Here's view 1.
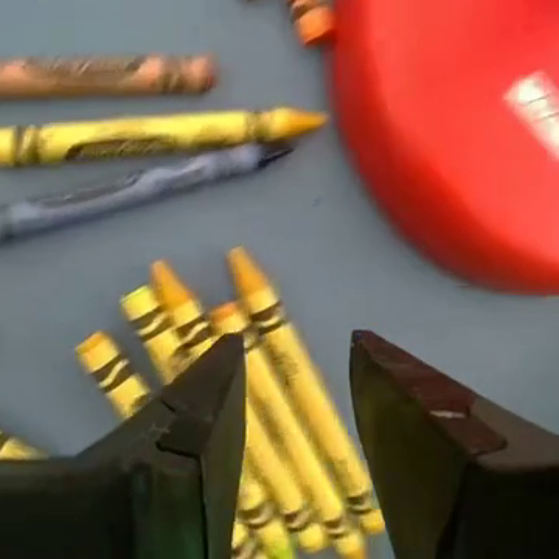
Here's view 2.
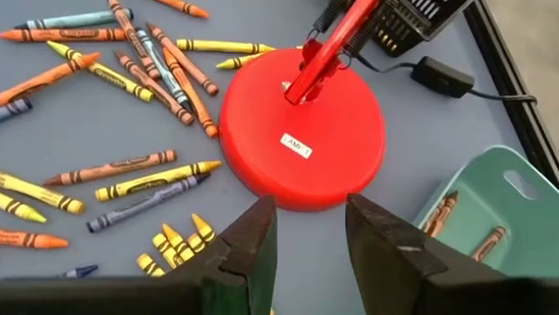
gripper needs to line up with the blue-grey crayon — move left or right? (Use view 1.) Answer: left
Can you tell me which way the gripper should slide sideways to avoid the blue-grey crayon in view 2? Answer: right
